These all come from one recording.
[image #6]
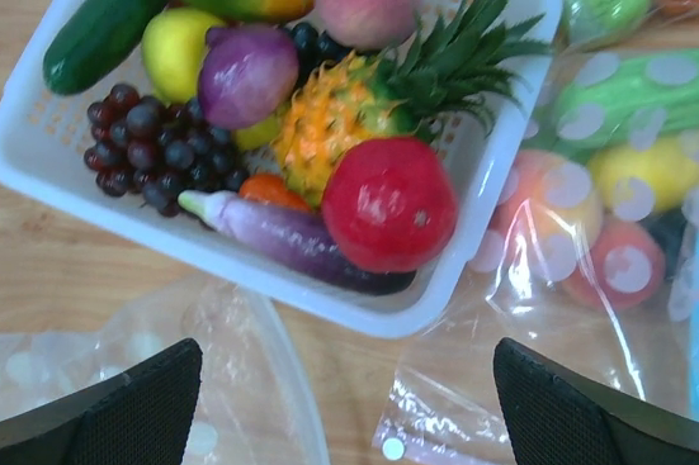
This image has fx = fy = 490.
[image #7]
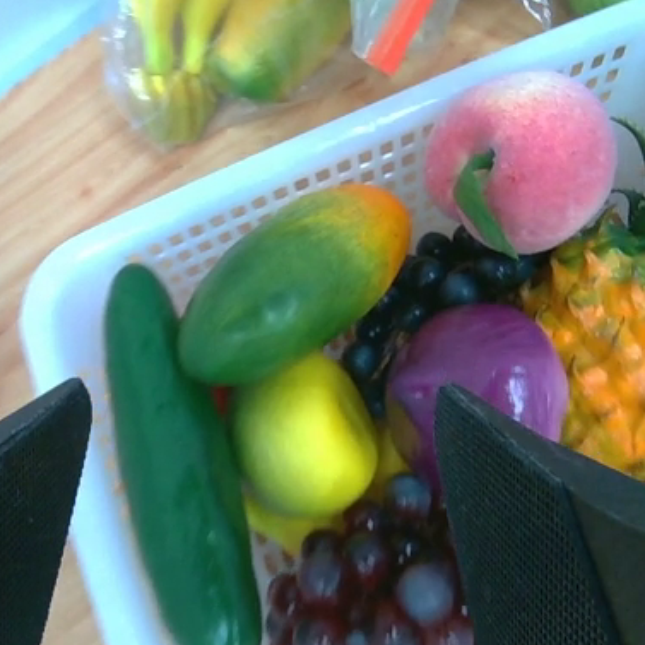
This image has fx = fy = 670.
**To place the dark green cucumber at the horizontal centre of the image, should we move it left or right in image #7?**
Right

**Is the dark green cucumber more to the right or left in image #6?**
Left

